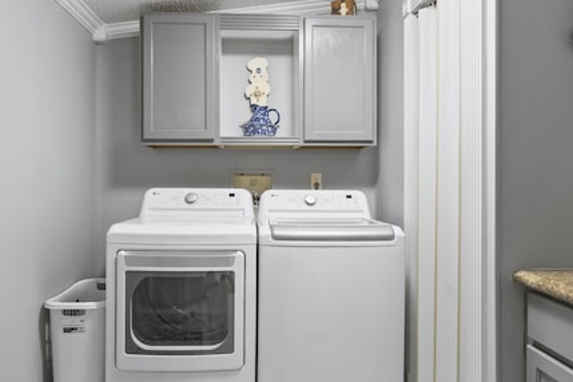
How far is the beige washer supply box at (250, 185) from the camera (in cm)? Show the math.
Endpoints: (232, 183), (272, 183)
True size ≈ 25.1 cm
Size in the image = 272 − 232 = 40 px
Focal length ≈ 500 px
Distance from the camera = focal length × true size / size in the image = 500 × 25.1 / 40 = 313.8 cm
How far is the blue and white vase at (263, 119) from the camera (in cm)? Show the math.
Endpoints: (240, 126), (279, 126)
True size ≈ 22.2 cm
Size in the image = 279 − 240 = 39 px
Distance from the camera = focal length × true size / size in the image = 500 × 22.2 / 39 = 284.6 cm
